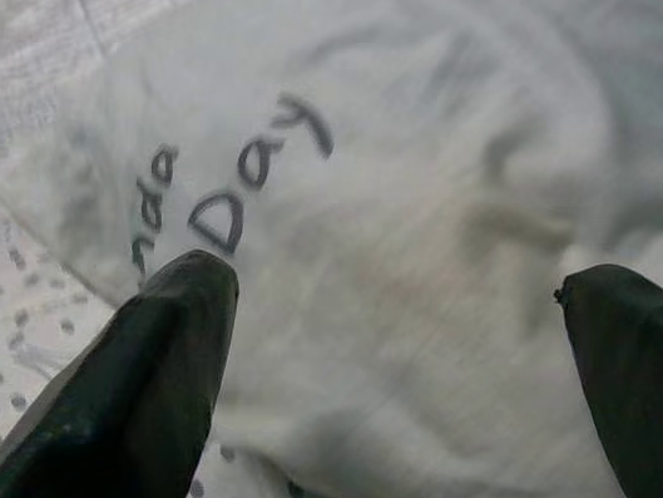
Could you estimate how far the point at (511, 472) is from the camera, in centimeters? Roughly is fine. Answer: 11
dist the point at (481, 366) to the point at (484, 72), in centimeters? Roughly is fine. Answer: 9
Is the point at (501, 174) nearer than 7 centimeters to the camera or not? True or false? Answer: False.
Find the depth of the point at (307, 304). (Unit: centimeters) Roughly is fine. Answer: 15
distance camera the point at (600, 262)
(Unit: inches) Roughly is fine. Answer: 5
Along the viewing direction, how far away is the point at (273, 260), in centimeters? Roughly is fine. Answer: 17
